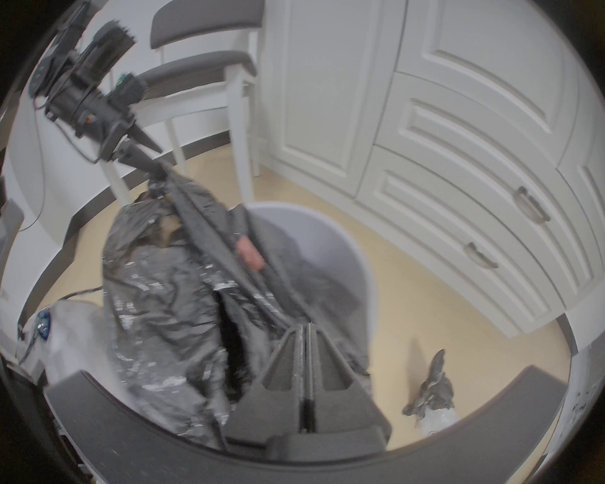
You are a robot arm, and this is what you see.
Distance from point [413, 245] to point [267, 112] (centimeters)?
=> 70.8 centimeters
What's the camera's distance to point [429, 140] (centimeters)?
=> 26.0 centimeters
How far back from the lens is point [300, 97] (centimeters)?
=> 40.4 centimeters
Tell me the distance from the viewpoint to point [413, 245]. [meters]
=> 0.446 meters
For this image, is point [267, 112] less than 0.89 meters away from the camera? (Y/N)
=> Y
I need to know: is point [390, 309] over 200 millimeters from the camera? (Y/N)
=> Y
